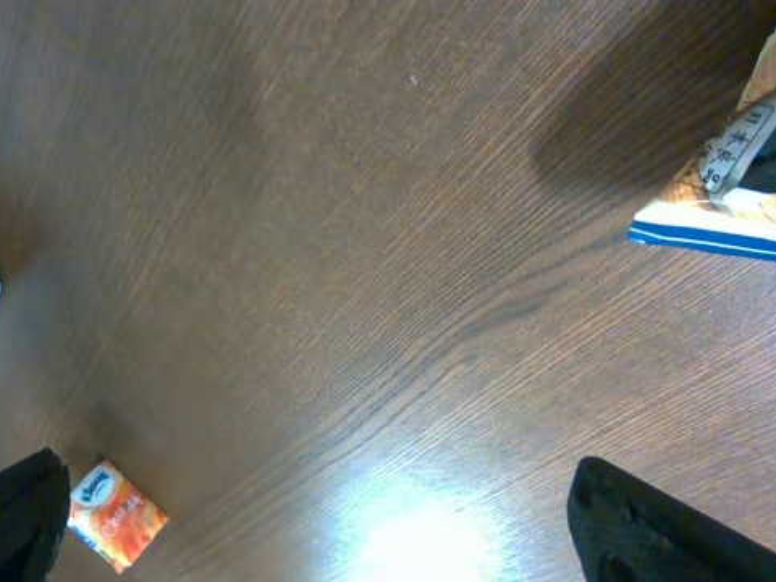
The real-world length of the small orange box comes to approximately 3.0 inches.
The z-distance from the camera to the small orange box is 16.9 inches.
